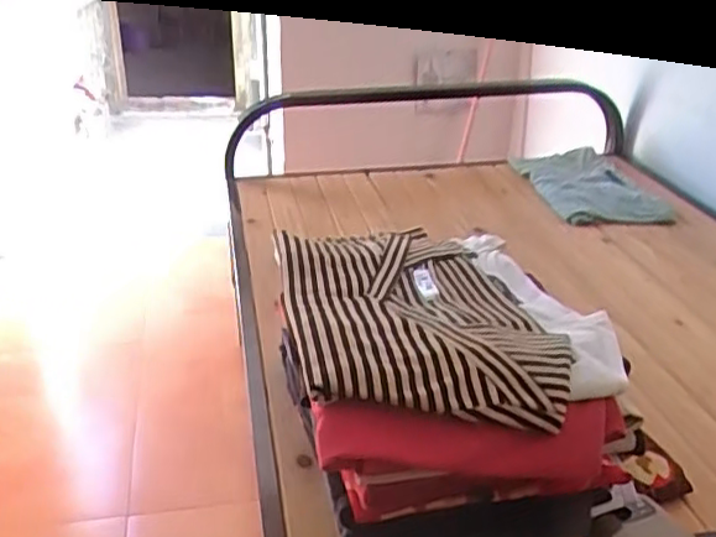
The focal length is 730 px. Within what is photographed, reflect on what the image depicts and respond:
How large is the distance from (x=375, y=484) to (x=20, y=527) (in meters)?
0.867

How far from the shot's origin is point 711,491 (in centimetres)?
66.2

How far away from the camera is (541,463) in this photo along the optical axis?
1.705 feet

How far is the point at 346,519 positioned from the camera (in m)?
0.546

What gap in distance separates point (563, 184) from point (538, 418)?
3.035 feet

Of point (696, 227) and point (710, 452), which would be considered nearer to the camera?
point (710, 452)

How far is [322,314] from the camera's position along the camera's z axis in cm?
60.6

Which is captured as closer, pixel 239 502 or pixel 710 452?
pixel 710 452

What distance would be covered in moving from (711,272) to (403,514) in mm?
742

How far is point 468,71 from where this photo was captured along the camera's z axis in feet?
7.617

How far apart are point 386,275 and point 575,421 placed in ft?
0.767

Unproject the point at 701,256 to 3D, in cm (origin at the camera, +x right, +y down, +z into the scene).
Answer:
(51.9, -1.8, 113.3)

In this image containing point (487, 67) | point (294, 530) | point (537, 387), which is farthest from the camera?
point (487, 67)

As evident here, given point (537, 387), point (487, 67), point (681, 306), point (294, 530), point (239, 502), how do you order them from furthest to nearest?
1. point (487, 67)
2. point (239, 502)
3. point (681, 306)
4. point (294, 530)
5. point (537, 387)

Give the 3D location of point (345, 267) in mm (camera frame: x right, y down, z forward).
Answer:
(-12, -1, 714)

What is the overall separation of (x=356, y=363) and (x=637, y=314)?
530mm

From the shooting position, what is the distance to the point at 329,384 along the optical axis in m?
0.513

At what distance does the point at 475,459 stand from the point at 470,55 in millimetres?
1855

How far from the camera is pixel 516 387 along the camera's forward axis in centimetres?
53.1

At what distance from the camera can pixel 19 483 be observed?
3.869 feet

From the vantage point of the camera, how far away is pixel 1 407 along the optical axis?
1334 mm

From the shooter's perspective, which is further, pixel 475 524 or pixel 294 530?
pixel 294 530

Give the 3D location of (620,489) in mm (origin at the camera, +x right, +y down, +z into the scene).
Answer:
(202, 171, 577)
